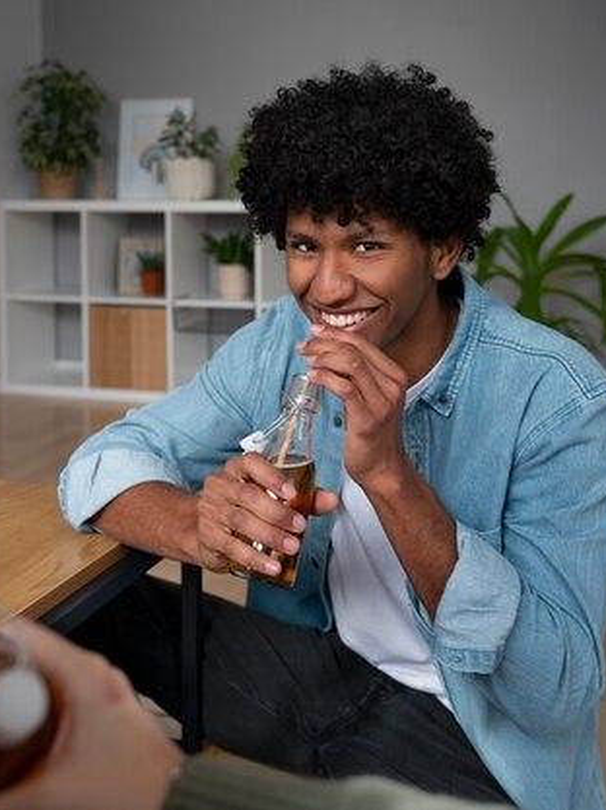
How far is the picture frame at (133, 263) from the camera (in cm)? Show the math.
Opposite edges: (140, 235), (140, 296)
True span ≈ 28.6 cm
Span in pixels = 296 − 235 = 61 px
Focal length ≈ 1310 px
Distance from the camera = focal length × true span / span in pixels = 1310 × 28.6 / 61 = 614.2 cm
